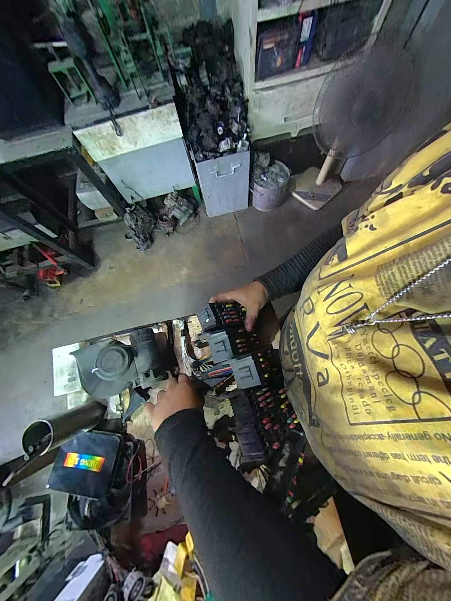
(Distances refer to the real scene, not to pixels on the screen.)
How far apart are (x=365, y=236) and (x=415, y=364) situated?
0.14m

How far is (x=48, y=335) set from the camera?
134.7 centimetres

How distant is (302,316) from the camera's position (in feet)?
0.91

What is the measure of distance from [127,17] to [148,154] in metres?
0.45

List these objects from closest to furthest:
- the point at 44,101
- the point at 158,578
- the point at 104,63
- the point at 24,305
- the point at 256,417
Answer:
the point at 256,417 < the point at 158,578 < the point at 44,101 < the point at 104,63 < the point at 24,305

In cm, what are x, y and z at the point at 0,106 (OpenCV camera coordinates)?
(-97.8, -84.6, 88.1)

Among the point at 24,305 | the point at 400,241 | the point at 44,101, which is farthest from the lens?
the point at 24,305

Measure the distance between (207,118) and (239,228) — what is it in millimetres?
646

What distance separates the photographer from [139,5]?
774 mm

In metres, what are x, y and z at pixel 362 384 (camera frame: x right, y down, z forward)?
(0.118, 0.072, 0.175)

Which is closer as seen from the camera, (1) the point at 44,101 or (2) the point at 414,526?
(2) the point at 414,526

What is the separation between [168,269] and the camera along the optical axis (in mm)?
1605

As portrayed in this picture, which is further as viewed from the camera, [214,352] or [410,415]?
[214,352]

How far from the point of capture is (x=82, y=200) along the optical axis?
129.5 centimetres

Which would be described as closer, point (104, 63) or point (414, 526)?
point (414, 526)

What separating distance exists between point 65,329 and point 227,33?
72.82 inches

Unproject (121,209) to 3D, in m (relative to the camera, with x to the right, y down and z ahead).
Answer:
(-0.698, -0.607, 1.358)

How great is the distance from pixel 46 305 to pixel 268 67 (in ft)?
6.24

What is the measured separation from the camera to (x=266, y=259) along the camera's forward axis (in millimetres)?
1451

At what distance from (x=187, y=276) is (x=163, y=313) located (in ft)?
1.03

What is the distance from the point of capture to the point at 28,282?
139.8 cm

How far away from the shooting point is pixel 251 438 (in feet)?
0.92

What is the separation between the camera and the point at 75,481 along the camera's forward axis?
0.37m
